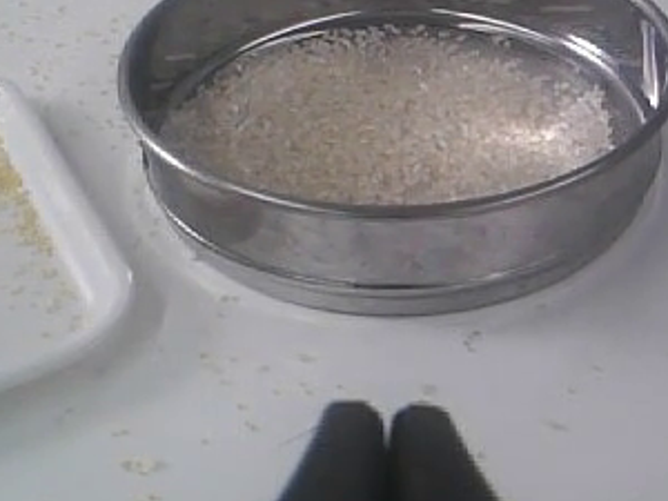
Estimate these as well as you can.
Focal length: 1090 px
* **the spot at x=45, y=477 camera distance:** 32 centimetres
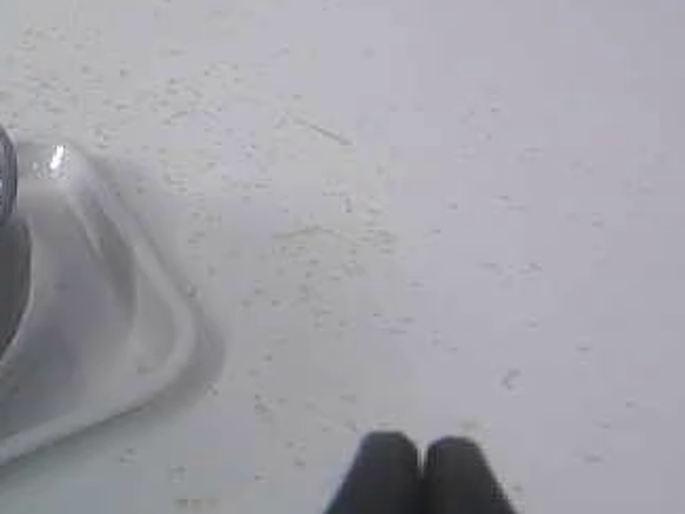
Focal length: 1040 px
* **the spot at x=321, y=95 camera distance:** 52 centimetres
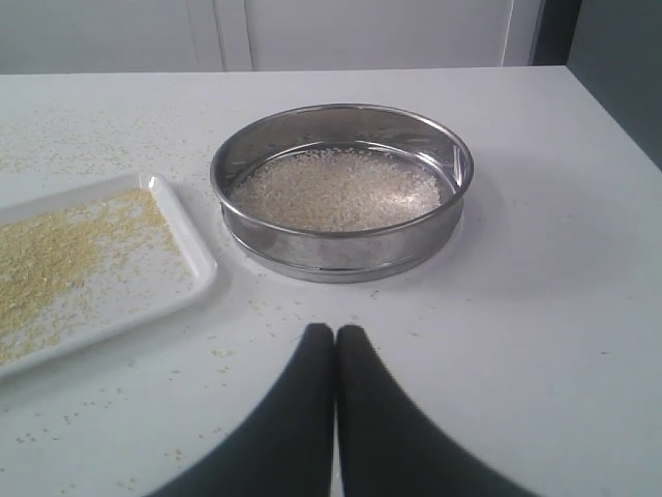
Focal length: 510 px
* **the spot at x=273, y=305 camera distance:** 34 centimetres
